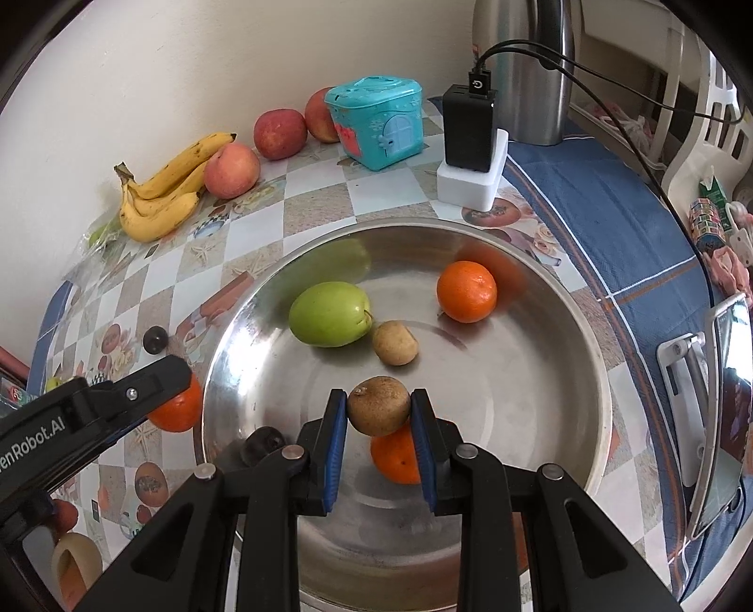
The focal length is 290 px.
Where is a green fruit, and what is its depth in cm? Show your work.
Pixel: (330, 313)
Endpoints: (323, 282), (335, 346)
Size in pixels = sqrt((335 - 323)**2 + (346 - 282)**2) = 65 px
Real size ~ 3.8 cm
Depth = focal length * real size / size in pixels = 290 * 3.8 / 65 = 17.0 cm
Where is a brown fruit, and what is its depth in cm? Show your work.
Pixel: (377, 402)
Endpoints: (378, 376), (378, 436)
Size in pixels = 436 - 376 = 60 px
Real size ~ 2.4 cm
Depth = focal length * real size / size in pixels = 290 * 2.4 / 60 = 11.6 cm
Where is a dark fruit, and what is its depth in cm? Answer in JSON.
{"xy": [265, 440], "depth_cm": 14.4}
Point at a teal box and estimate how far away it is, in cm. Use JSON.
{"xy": [375, 113], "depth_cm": 20.7}
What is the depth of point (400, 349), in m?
0.16
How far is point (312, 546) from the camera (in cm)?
12.4
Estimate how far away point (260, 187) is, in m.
0.30
